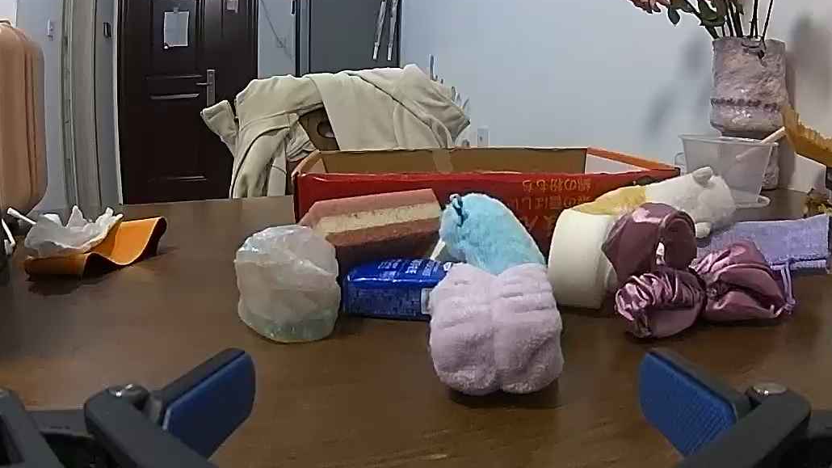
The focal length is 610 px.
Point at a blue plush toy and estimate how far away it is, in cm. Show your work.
Position in the image: (489, 237)
Edges: (440, 217), (541, 253)
Span in the image = √((541 − 440)² + (253 − 217)²) = 107 px
Actual span ≈ 6.6 cm
Depth = focal length × actual span ÷ span in the image = 610 × 6.6 ÷ 107 = 37.6 cm
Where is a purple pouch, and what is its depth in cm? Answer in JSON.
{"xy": [792, 237], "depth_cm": 37.0}
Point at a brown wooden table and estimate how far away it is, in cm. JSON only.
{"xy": [75, 360], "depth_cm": 27.0}
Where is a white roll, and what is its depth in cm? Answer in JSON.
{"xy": [577, 257], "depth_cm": 35.1}
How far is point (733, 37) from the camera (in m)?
0.85
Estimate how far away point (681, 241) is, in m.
0.32
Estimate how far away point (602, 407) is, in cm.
24.7
